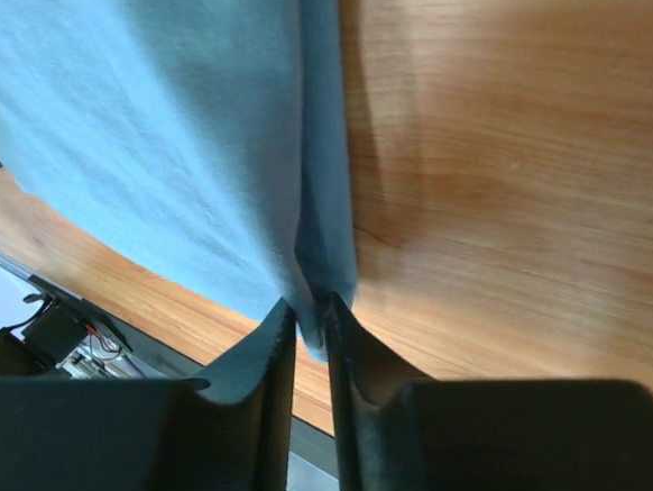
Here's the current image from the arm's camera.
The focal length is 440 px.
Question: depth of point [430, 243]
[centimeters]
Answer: 12.2 cm

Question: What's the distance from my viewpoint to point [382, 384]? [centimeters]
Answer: 7.4 cm

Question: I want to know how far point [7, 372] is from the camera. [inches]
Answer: 19.3 in

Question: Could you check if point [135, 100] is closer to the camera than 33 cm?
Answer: yep

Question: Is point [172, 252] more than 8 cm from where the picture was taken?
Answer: yep

